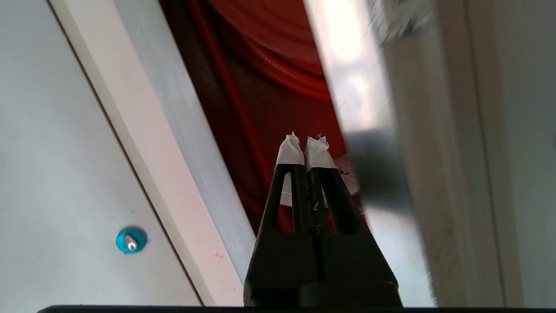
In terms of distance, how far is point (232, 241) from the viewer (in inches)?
11.54

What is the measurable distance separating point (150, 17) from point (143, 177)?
29.9 centimetres

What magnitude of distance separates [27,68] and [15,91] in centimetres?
3.9

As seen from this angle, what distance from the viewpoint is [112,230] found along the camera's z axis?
1.538ft

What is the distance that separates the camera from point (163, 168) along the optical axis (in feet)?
1.468

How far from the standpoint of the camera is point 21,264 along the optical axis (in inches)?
17.37

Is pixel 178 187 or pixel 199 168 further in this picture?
pixel 178 187

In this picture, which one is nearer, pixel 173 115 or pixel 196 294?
pixel 173 115

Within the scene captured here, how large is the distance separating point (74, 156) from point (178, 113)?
30.3 centimetres

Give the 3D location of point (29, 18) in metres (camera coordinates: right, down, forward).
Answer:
(-0.363, -0.202, 0.404)

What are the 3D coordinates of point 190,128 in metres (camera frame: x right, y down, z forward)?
(-0.083, -0.028, 0.263)

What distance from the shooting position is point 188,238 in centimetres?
47.1

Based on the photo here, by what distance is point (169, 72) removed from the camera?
0.249 metres

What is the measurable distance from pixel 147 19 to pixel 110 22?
0.737 feet

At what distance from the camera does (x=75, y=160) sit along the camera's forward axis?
1.460ft

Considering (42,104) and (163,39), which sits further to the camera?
(42,104)

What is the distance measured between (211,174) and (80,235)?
33.7cm

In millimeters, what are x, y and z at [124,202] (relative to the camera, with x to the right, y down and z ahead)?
(-261, 75, 468)

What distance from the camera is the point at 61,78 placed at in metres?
0.427

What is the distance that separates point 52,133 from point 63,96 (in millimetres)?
60

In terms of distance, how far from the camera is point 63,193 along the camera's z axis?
17.52 inches
